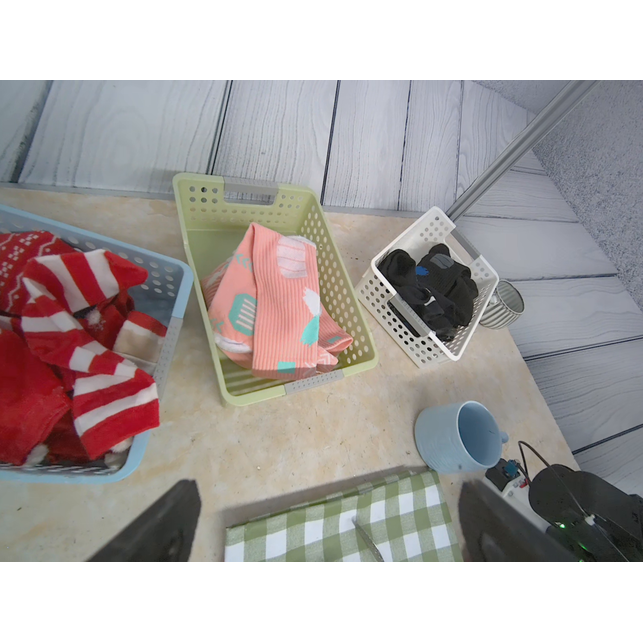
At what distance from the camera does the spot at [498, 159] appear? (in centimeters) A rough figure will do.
68 centimetres.
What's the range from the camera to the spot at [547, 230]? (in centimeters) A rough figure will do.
64 centimetres.
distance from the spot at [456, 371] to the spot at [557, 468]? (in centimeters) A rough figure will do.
26 centimetres.
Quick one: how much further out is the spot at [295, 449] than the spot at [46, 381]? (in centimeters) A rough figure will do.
12 centimetres.
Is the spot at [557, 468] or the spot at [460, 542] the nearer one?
The spot at [557, 468].
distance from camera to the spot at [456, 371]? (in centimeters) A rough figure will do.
54 centimetres.
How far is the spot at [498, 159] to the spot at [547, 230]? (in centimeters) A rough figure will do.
20 centimetres.
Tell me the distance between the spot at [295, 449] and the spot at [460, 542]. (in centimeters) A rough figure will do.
28 centimetres.
